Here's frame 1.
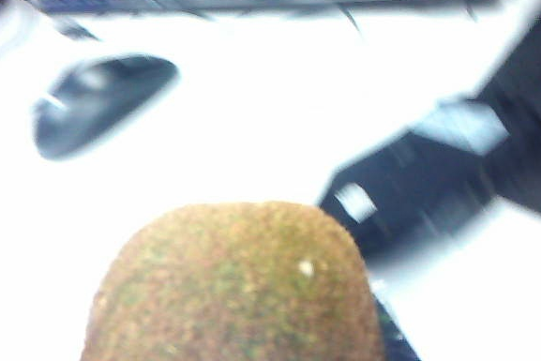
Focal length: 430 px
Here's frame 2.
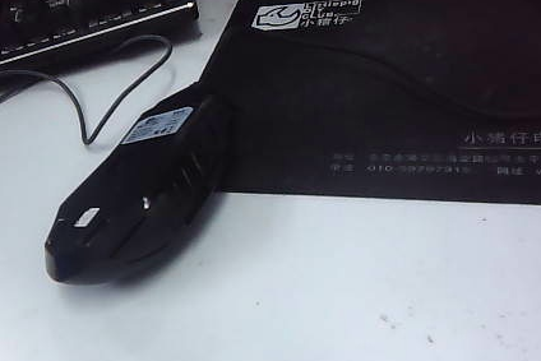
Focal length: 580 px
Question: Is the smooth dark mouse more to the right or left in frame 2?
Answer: left

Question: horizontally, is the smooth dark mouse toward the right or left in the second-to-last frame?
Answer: left

